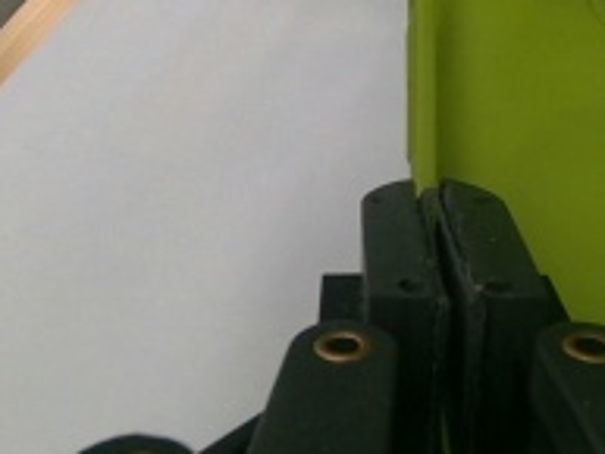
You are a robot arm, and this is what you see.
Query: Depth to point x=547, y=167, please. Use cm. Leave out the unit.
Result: 10.4
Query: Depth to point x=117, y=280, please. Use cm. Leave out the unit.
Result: 29.6
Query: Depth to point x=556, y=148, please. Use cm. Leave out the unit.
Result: 10.6
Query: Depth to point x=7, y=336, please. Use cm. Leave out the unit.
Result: 30.5
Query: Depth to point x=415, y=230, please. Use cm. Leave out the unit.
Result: 9.0
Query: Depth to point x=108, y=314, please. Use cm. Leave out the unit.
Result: 28.7
